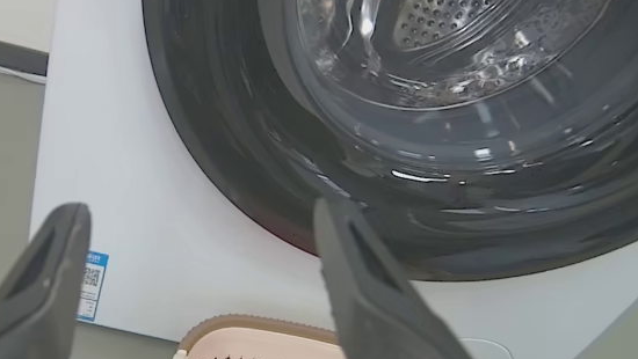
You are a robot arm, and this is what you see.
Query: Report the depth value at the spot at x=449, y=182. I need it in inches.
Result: 18.9in
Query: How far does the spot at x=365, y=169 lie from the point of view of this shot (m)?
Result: 0.470m
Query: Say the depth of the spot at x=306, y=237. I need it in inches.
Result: 19.1in
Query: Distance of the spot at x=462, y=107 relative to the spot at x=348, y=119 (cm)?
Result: 9.5cm
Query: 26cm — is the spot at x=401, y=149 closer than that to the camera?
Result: no
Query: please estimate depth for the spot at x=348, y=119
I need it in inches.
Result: 18.1in
